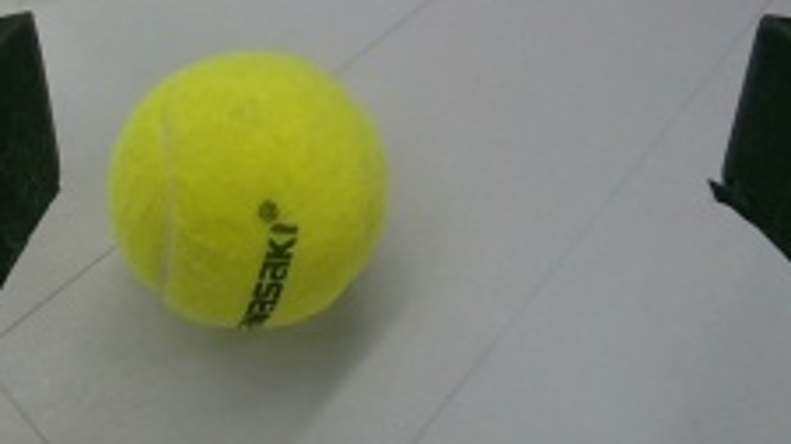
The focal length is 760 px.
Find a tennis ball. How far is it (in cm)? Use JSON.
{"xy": [246, 159], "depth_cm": 15.4}
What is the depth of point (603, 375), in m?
0.191
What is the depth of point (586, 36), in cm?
27.1
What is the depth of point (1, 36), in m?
0.087
